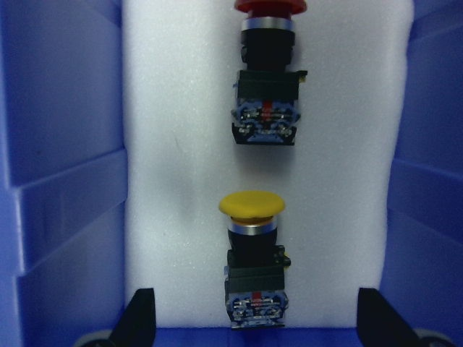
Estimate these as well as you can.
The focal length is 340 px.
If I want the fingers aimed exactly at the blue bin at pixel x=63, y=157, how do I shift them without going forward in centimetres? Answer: Jog 8.2 cm left and 6.7 cm up.
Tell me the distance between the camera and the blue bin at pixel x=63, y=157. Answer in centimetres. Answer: The blue bin at pixel x=63, y=157 sits about 13.8 cm away.
